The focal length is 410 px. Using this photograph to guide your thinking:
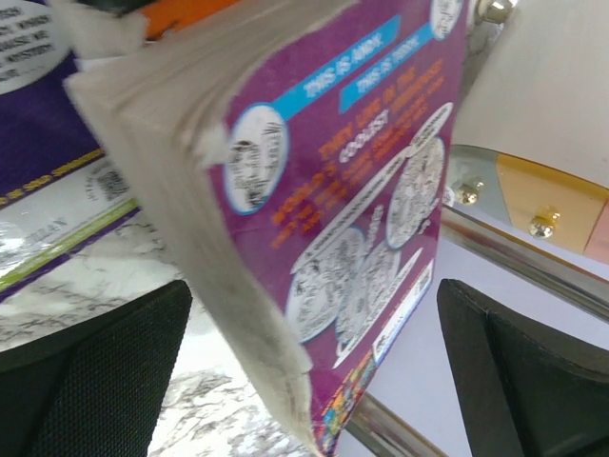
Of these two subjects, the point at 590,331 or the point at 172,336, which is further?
the point at 590,331

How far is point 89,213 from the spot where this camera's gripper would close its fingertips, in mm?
98

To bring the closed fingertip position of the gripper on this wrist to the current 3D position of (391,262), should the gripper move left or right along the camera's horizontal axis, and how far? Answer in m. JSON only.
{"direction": "right", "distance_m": 0.037}

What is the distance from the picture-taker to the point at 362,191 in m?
0.133

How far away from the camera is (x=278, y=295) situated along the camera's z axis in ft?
0.382

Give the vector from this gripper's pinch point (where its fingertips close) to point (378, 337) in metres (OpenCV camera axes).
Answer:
(0.036, 0.037, 0.064)

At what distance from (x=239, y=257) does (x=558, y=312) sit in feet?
1.867

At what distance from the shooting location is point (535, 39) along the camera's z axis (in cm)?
33.7

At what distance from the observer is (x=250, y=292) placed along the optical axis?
109mm

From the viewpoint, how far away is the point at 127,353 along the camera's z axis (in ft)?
0.345

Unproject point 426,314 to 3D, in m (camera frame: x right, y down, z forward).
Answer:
(0.184, 0.129, 0.606)

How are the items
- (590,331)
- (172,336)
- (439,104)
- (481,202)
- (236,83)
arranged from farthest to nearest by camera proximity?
(590,331)
(481,202)
(439,104)
(172,336)
(236,83)

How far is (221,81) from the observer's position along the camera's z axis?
79mm

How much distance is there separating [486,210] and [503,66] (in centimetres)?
16.5

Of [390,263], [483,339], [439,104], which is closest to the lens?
[483,339]

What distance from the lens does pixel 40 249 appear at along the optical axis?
0.166 meters

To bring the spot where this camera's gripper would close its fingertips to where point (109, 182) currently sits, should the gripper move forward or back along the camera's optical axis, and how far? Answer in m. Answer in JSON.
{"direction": "forward", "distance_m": 0.027}

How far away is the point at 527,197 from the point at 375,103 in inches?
11.31

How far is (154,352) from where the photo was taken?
0.397 feet

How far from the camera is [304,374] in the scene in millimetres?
152

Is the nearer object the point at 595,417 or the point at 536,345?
the point at 595,417

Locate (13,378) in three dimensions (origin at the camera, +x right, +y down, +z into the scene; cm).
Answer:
(-4.6, 2.4, 6.8)

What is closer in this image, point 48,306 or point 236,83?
point 236,83

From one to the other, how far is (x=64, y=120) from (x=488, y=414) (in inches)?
6.53

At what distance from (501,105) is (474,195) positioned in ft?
0.367

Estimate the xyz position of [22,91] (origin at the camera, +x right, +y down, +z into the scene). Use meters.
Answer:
(-0.092, -0.045, 0.140)

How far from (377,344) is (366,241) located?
0.290ft
